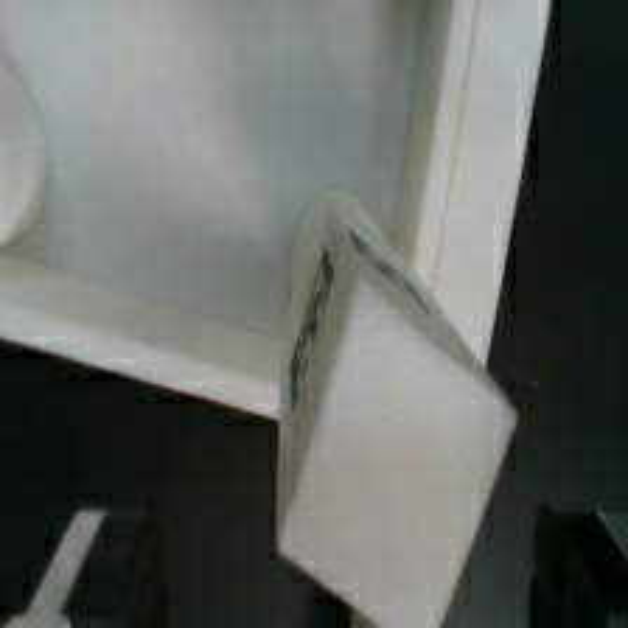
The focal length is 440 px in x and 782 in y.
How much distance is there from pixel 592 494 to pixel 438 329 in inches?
5.86

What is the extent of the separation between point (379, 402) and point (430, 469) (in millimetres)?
11

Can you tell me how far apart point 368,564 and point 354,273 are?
2.9 centimetres

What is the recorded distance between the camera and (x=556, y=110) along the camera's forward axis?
0.161m

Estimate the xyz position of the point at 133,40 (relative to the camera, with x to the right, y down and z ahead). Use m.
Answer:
(-0.059, -0.048, 0.143)

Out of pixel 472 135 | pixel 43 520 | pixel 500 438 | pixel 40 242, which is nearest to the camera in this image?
pixel 500 438

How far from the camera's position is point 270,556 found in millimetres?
184

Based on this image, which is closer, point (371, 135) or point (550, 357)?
point (371, 135)

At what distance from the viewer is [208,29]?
0.471ft

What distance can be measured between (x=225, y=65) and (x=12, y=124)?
0.063 metres

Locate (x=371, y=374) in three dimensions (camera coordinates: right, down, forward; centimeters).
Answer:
(0.9, 0.6, 7.2)

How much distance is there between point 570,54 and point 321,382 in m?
0.135

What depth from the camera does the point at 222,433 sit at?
173mm

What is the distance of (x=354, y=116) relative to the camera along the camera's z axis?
0.498 feet

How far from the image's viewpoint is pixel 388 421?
0.240 ft

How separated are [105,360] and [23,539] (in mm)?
78

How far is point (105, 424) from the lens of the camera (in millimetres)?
168

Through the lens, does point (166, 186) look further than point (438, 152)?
Yes

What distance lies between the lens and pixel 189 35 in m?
0.144

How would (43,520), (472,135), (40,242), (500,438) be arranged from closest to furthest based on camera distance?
(500,438), (472,135), (40,242), (43,520)

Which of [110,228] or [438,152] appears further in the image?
[110,228]

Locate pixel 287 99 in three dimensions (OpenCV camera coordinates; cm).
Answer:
(-1.0, -4.0, 14.9)

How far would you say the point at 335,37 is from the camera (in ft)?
0.482
